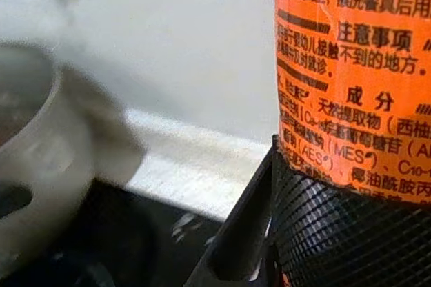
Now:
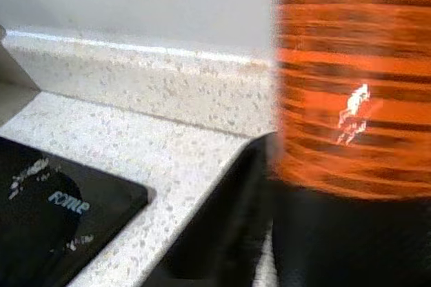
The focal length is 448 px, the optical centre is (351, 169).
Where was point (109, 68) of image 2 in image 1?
[225, 155]
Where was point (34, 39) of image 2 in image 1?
[157, 124]
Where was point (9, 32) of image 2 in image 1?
[130, 113]
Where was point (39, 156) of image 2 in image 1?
[182, 211]
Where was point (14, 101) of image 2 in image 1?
[128, 160]
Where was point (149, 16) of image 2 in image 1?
[266, 132]
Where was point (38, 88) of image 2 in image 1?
[145, 152]
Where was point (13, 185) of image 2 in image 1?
[174, 232]
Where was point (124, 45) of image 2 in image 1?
[238, 142]
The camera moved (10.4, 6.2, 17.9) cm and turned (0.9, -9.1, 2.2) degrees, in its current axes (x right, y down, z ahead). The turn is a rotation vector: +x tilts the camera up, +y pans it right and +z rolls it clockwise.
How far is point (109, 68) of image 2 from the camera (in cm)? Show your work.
Match in image 1: (225, 155)
Lens distortion: small
Without the rotation = (225, 155) rotated by (-0.9, 9.1, -2.2) degrees = (299, 166)
Parallax in x = 299 - 109 = 190 px
Pixels from centre = 299 - 351 = -52 px
Depth = (focal length * move right - pixels from centre * move ahead) / parallax = (448 * 10.4 - (-52) * 17.9) / 190 = (4659.2 - (-930.8)) / 190 = 5590 / 190 = 29.4 cm
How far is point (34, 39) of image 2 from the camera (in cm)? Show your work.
Match in image 1: (157, 124)
Lens distortion: small
Without the rotation = (157, 124) rotated by (-0.9, 9.1, -2.2) degrees = (236, 139)
Parallax in x = 236 - 34 = 202 px
Pixels from centre = 236 - 351 = -115 px
Depth = (focal length * move right - pixels from centre * move ahead) / parallax = (448 * 10.4 - (-115) * 17.9) / 202 = (4659.2 - (-2058.5)) / 202 = 6717.7 / 202 = 33.3 cm
